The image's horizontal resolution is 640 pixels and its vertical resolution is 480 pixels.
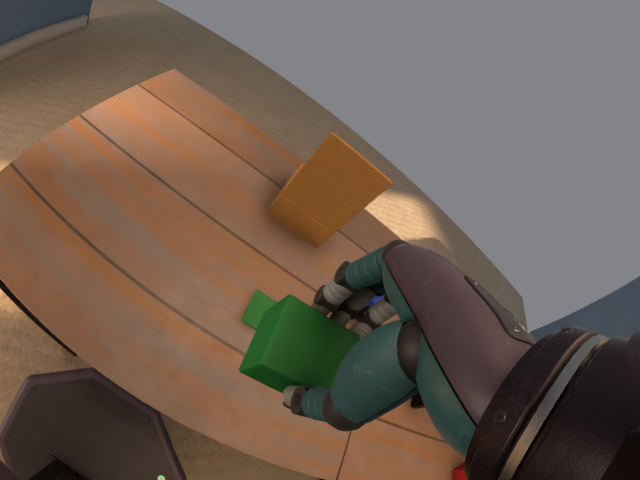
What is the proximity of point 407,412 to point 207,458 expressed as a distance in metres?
0.811

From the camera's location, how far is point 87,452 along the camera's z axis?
0.431 meters

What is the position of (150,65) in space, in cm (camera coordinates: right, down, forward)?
(-115.2, -118.6, 153.4)

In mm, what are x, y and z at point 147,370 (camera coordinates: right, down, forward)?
(-181, 137, 253)

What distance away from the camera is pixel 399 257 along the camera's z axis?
12.3 centimetres

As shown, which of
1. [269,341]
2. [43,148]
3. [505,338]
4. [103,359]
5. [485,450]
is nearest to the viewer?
[485,450]

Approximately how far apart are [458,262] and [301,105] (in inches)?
77.65

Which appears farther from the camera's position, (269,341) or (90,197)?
(90,197)

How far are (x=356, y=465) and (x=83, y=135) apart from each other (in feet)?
2.009

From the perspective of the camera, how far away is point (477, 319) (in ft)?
0.256

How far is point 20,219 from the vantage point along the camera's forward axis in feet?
0.732

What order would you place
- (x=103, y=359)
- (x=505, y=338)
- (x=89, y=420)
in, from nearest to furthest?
(x=505, y=338) < (x=103, y=359) < (x=89, y=420)

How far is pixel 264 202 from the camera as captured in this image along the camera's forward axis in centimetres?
46.6

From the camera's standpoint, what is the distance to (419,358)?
83 mm

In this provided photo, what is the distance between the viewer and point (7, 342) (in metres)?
0.546

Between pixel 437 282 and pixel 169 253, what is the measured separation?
327 mm

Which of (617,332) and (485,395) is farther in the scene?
(617,332)

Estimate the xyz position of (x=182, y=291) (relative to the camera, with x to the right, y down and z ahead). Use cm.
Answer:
(-16.3, 6.1, 32.1)

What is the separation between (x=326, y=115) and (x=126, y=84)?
1.657 meters

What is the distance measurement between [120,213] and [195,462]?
3.052ft

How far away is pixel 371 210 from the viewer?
6.825 feet

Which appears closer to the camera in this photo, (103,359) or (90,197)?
(103,359)

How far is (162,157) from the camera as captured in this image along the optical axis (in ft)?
1.281
